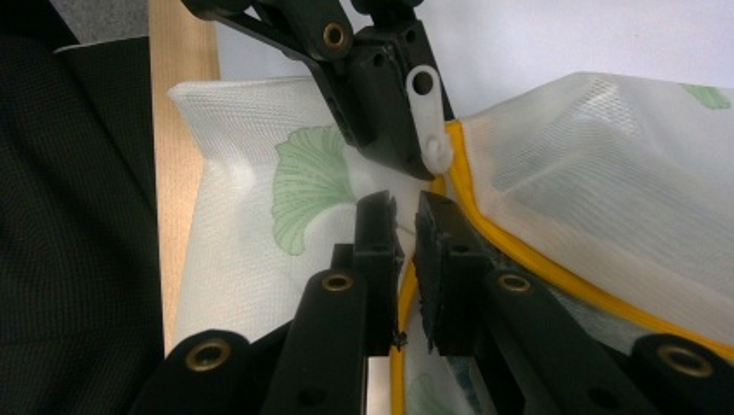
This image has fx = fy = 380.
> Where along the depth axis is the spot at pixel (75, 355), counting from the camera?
20.3 cm
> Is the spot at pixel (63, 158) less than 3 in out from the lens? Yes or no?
no
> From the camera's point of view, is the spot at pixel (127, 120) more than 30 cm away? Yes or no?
no
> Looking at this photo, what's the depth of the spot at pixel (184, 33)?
20.9 cm
